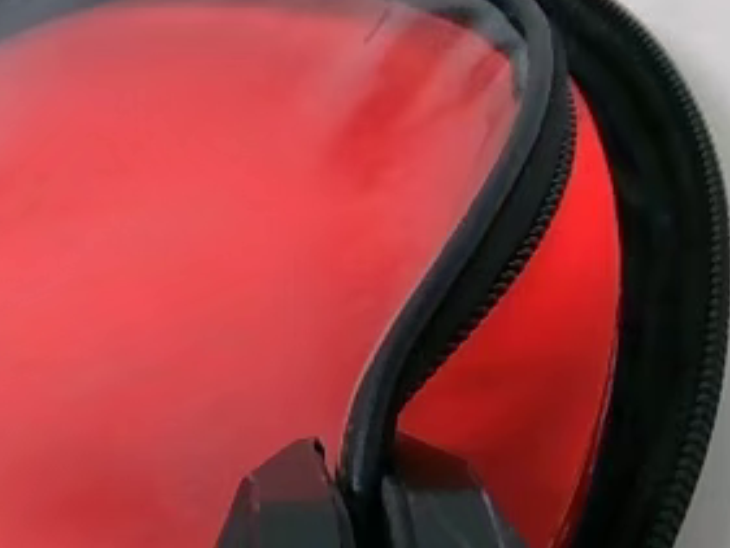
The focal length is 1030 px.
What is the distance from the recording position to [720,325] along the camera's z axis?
4.88 inches

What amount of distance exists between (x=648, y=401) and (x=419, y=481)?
0.045m

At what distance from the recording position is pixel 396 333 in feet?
0.321

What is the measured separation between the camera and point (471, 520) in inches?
2.96

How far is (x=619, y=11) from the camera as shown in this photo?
0.158 meters

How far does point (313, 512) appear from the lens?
0.076 meters

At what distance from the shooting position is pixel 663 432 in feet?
0.377

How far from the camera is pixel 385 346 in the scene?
0.316ft

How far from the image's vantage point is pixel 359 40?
164mm

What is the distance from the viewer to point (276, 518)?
7.5cm

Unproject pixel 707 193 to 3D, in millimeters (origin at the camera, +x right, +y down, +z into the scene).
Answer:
(43, -10, 136)

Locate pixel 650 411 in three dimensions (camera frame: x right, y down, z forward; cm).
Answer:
(3.1, 1.5, 11.6)

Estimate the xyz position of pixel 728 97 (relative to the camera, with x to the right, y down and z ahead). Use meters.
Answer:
(0.059, -0.028, 0.179)
